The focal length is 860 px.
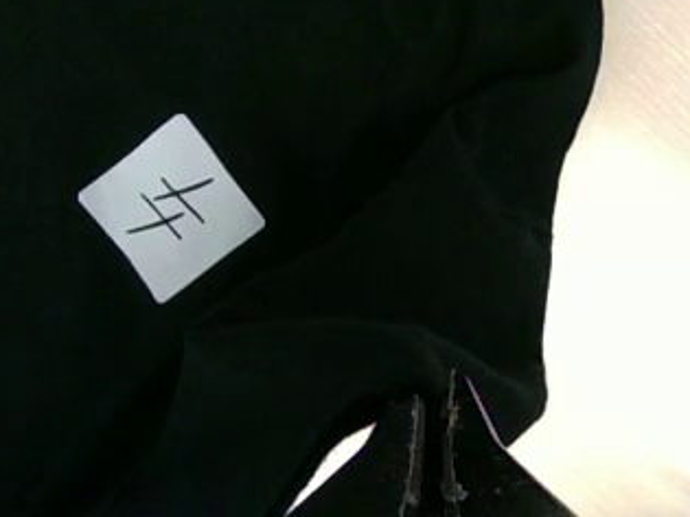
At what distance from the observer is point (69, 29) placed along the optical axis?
11.91 inches

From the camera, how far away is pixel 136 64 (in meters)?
0.303

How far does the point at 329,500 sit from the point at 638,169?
0.798ft

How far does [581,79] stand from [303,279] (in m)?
0.116

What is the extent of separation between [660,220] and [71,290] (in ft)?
0.703

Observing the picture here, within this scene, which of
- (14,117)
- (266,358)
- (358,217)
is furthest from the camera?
(14,117)

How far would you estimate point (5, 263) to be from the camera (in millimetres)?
317

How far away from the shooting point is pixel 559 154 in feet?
0.958

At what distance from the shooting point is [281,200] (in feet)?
1.003

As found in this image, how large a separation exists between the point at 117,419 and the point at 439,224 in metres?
0.142

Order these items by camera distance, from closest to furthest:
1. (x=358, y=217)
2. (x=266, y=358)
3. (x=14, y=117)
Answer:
(x=266, y=358) < (x=358, y=217) < (x=14, y=117)

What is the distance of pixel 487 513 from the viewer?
0.086 meters

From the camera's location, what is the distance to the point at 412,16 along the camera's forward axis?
0.289 metres

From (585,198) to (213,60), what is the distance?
0.458 ft

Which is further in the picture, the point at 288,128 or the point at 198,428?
the point at 288,128

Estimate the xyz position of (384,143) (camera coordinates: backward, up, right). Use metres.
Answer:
(-0.298, 0.040, 0.014)

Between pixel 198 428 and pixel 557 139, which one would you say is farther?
pixel 557 139

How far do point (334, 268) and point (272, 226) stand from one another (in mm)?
50

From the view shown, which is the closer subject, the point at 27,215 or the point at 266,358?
the point at 266,358

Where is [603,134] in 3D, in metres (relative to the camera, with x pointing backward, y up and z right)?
(-0.301, 0.045, 0.093)

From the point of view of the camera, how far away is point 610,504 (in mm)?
322

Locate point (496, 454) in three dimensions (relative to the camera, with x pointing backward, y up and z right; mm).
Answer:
(-104, -24, 19)

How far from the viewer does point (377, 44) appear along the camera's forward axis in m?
0.293
